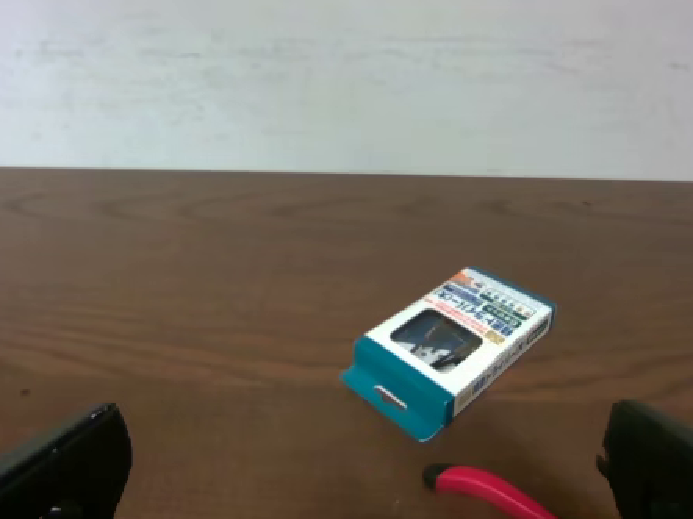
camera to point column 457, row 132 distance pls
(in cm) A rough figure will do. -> 57 cm
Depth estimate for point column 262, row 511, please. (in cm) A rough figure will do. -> 26 cm
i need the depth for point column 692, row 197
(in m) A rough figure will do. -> 0.55 m
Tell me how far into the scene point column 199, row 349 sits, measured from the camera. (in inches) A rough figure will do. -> 14 in
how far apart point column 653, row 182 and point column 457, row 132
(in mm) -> 238 mm
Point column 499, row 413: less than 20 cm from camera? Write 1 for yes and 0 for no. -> 0
